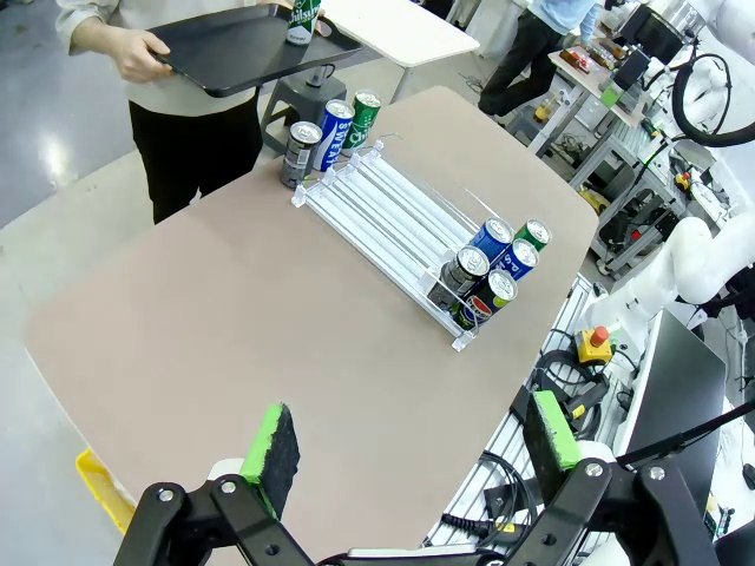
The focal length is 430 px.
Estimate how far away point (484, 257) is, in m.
0.62
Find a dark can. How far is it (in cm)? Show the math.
Pixel: (467, 268)
Endpoints: (445, 264), (470, 289)
Apparent size = √((470 − 445)² + (289 − 264)²) = 35 px
Physical size ≈ 5.3 cm
Depth = focal length × physical size ÷ apparent size = 430 × 5.3 ÷ 35 = 65.1 cm
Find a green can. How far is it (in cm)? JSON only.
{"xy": [368, 103], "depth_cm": 72.8}
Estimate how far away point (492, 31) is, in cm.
340.4
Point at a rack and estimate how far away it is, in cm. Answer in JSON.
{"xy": [407, 229], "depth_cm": 76.4}
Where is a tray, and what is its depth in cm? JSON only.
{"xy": [229, 52], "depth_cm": 65.6}
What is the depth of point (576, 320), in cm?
103.6
